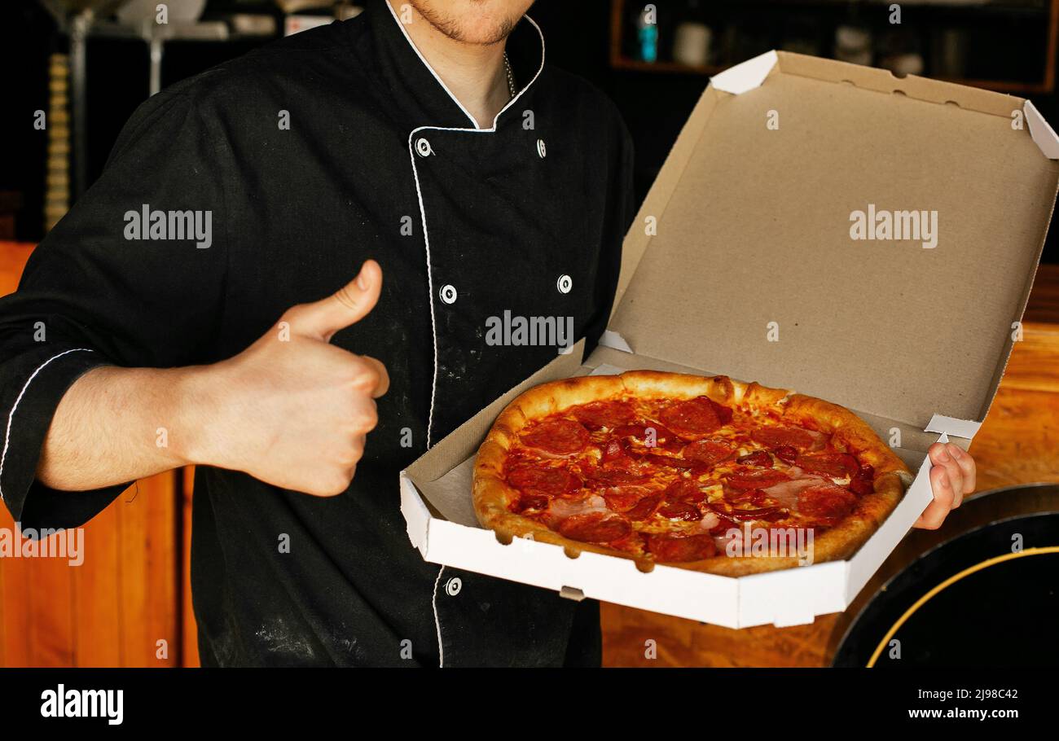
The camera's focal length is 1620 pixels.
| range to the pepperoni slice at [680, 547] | 43 inches |
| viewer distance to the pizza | 48 inches |
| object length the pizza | 12 inches |
